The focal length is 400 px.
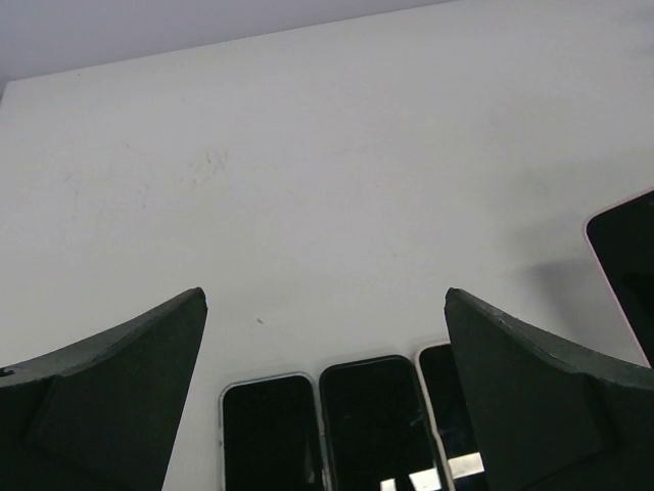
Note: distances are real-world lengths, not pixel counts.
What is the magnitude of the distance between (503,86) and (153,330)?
51.1cm

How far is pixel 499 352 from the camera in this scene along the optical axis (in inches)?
4.03

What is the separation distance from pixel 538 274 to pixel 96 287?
0.404m

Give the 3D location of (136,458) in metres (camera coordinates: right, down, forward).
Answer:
(-0.047, 0.050, 0.096)

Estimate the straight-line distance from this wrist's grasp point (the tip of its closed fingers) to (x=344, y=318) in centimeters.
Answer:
19.8

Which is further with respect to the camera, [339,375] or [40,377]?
[339,375]

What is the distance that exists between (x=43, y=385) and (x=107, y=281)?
0.349 m

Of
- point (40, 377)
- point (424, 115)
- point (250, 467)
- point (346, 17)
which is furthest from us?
point (346, 17)

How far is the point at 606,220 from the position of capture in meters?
0.276

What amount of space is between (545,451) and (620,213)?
254 mm

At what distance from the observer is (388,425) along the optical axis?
28.8 cm

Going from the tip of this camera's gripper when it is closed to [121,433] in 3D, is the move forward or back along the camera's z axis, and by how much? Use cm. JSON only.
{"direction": "back", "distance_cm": 6.1}

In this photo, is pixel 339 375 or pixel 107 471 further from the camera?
pixel 339 375

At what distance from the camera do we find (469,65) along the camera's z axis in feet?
1.669

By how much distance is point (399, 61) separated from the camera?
1.706ft

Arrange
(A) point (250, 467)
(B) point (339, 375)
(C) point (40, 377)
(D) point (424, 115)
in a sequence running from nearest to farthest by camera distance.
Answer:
(C) point (40, 377), (A) point (250, 467), (B) point (339, 375), (D) point (424, 115)

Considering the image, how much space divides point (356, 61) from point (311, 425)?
1.460 ft

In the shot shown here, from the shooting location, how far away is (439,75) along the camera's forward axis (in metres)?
0.502

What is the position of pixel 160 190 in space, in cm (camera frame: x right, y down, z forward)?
(-18.2, -6.6, 43.0)

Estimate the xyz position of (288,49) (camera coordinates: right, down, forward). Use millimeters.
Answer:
(-56, -277, 546)

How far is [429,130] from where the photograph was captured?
17.83 inches

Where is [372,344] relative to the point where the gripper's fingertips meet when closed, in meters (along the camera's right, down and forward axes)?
(0.037, 0.058, 0.180)

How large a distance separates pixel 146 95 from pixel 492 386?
21.63 inches

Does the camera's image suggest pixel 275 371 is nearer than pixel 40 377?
No

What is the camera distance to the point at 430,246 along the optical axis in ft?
1.231

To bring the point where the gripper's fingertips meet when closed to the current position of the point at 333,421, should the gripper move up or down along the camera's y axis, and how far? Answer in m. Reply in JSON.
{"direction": "down", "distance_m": 0.106}

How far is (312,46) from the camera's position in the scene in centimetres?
54.7
